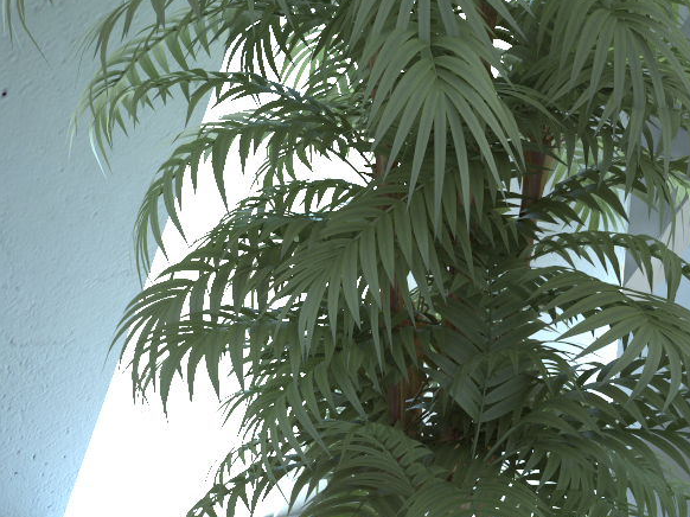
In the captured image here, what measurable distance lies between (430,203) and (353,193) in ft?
0.66

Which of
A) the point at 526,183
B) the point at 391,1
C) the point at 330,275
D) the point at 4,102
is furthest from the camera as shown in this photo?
the point at 4,102

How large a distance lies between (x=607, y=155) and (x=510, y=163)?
0.11 m

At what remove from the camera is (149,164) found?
7.09 ft

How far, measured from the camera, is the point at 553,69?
3.23 ft

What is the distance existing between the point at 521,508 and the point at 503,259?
0.96 ft

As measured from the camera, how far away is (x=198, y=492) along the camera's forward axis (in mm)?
3452

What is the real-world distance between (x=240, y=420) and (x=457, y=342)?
7.77 feet

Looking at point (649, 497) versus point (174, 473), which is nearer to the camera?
point (649, 497)

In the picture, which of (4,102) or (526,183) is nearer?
(526,183)

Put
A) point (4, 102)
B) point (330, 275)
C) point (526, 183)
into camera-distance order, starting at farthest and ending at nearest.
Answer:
point (4, 102)
point (526, 183)
point (330, 275)

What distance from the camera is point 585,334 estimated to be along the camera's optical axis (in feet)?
9.03

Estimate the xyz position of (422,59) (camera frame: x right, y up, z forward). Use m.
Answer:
(0.07, 0.17, 0.90)

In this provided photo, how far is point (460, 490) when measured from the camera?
3.81ft

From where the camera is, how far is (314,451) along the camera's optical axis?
1250mm

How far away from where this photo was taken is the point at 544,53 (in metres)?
1.18

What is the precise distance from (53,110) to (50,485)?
48.9 inches

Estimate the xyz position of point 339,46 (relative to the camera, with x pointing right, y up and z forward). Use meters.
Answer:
(-0.01, 0.29, 1.44)

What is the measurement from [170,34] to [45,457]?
1674mm

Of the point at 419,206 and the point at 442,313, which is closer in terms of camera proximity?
the point at 419,206

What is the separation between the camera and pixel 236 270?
1120 millimetres

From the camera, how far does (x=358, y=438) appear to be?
1.17 metres

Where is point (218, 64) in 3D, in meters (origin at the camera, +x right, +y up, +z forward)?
(-0.25, 0.38, 2.05)
